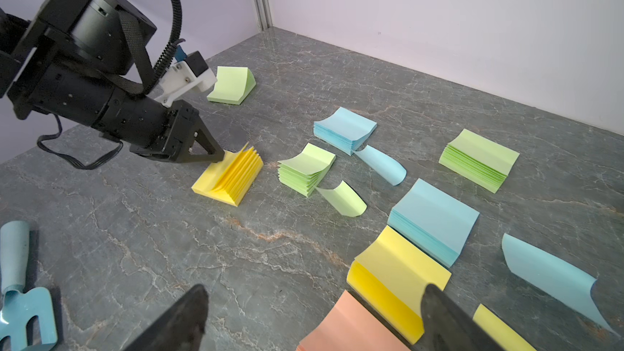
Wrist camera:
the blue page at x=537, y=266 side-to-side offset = right: 0.23 metres
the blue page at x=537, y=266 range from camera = 0.25 metres
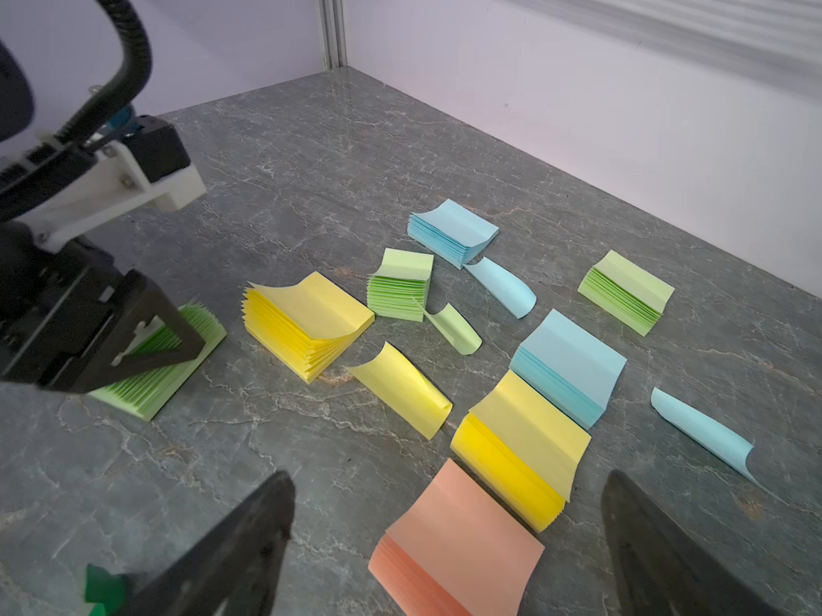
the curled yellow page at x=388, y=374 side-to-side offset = left: 0.05 metres
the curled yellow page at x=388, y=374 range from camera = 0.29 metres
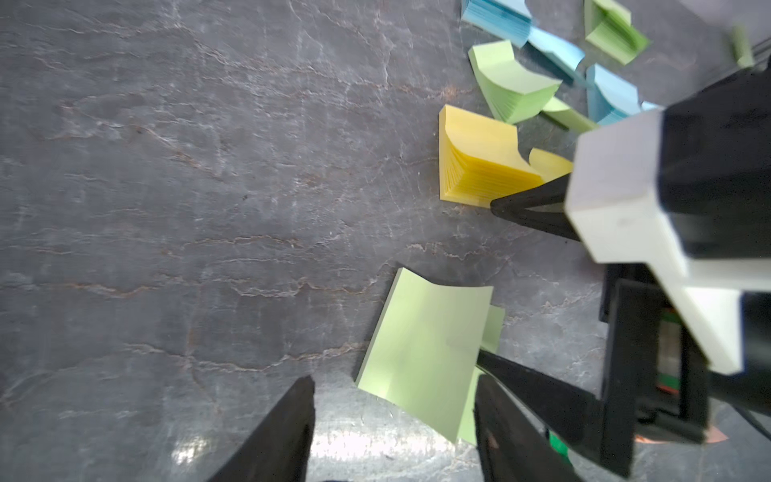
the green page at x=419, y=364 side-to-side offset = right: 0.02 metres
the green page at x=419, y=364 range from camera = 0.17 metres
